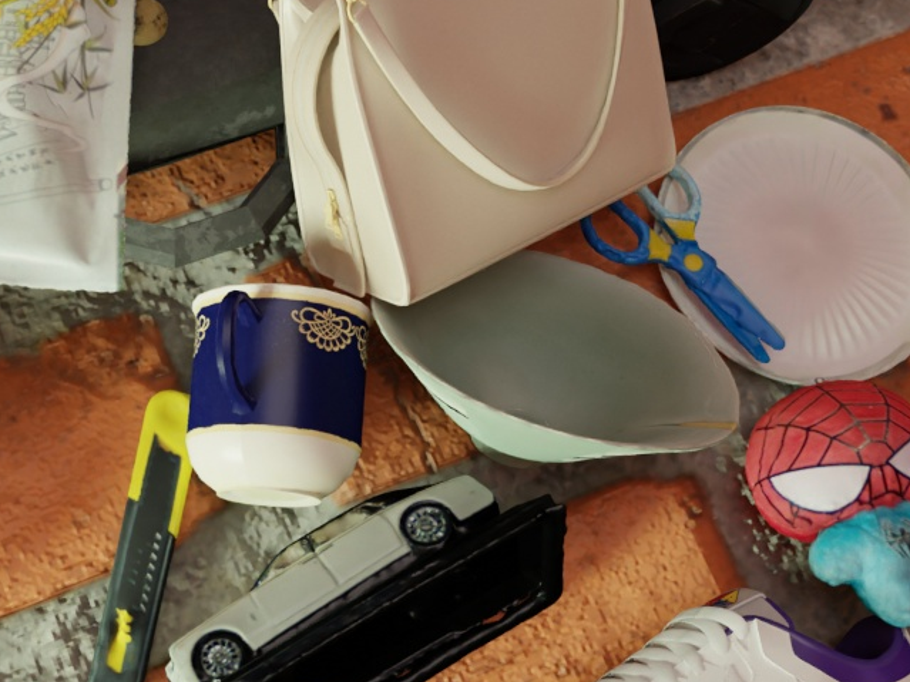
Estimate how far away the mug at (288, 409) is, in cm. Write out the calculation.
Edge pixels: (280, 284), (280, 508)
True size parallel to the image plane: about 10.2 cm
Size in the image = 508 - 284 = 224 px
Focal length: about 1310 px
Depth = focal length * true size / size in the image = 1310 * 10.2 / 224 = 59.7 cm
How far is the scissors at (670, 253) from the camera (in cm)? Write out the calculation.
Edge pixels: (667, 176), (769, 360)
True size parallel to the image plane: about 10.7 cm
Size in the image = sqrt((769 - 667)^2 + (360 - 176)^2) = 210 px
Depth = focal length * true size / size in the image = 1310 * 10.7 / 210 = 66.7 cm
